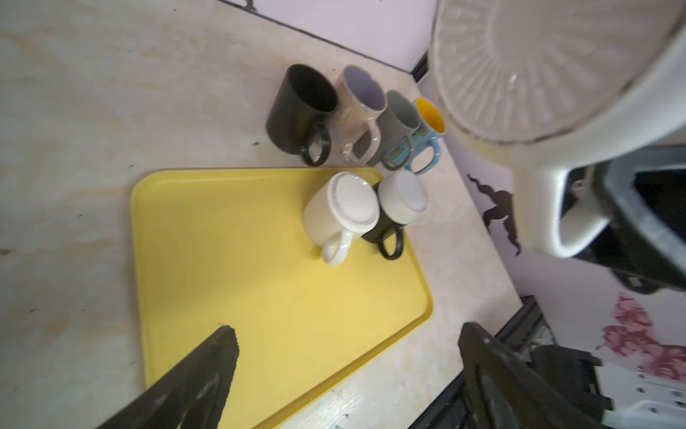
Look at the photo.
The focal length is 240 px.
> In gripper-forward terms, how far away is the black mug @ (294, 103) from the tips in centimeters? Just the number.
27.5
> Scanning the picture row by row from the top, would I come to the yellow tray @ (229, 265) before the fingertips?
Yes.
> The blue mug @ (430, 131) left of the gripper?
No.
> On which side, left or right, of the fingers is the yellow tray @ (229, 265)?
left
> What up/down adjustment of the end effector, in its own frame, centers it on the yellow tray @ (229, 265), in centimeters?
down: 9.4
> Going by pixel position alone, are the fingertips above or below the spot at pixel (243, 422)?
Above.
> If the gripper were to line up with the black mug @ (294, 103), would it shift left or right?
left
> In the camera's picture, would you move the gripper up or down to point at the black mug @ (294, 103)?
up
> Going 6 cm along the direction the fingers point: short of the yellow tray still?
Yes.
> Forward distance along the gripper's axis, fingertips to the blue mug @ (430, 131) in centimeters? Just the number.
39.3
